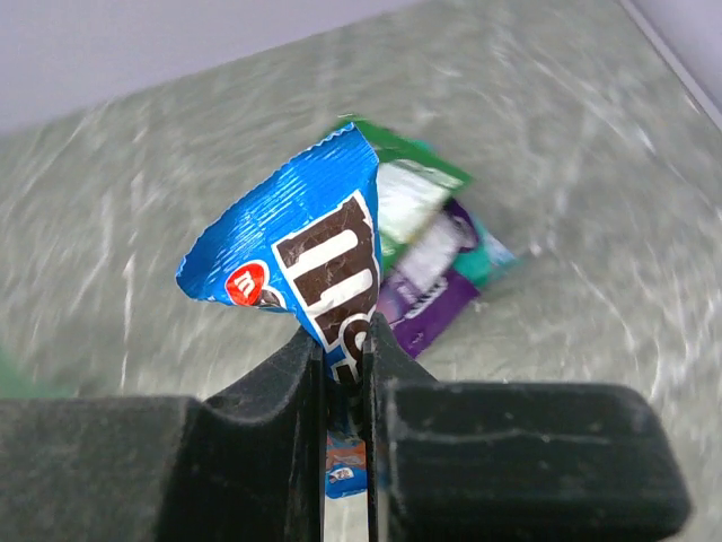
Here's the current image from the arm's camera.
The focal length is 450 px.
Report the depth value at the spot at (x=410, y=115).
49 centimetres
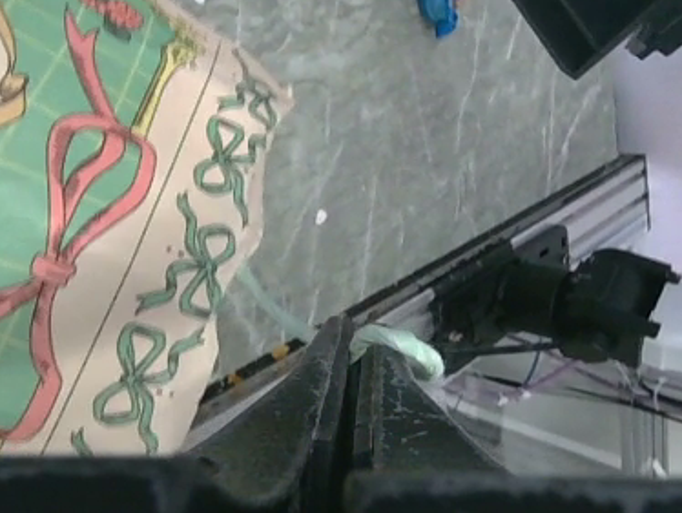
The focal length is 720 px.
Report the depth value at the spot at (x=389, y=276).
54 centimetres
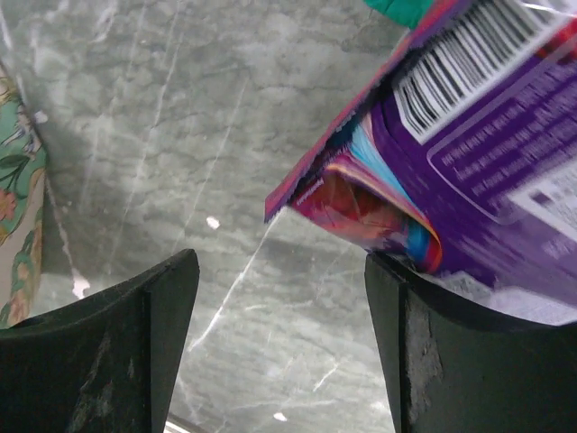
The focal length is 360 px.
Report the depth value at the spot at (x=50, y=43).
17 centimetres
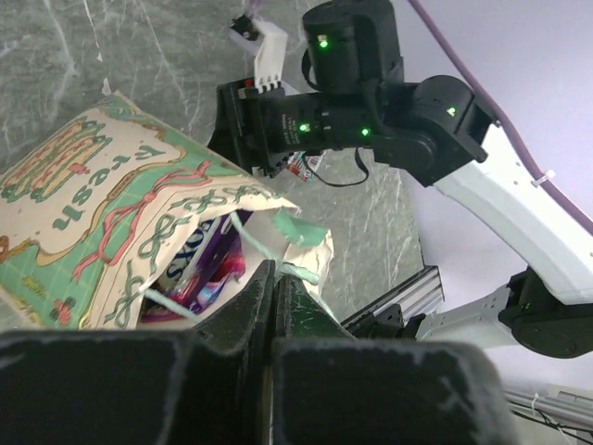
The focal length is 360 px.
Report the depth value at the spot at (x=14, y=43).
36 centimetres
